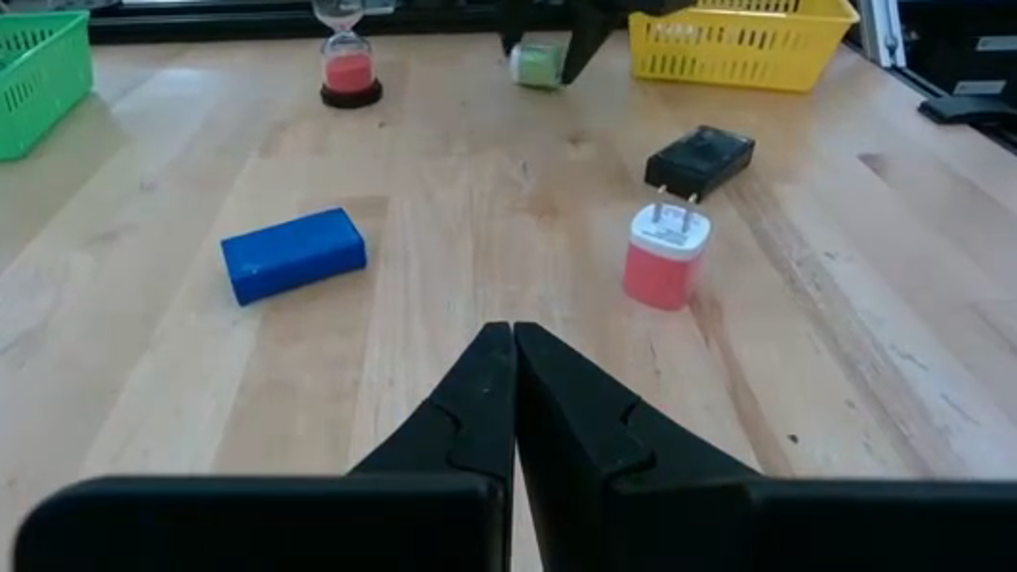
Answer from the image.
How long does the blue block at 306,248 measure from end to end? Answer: Around 2.4in
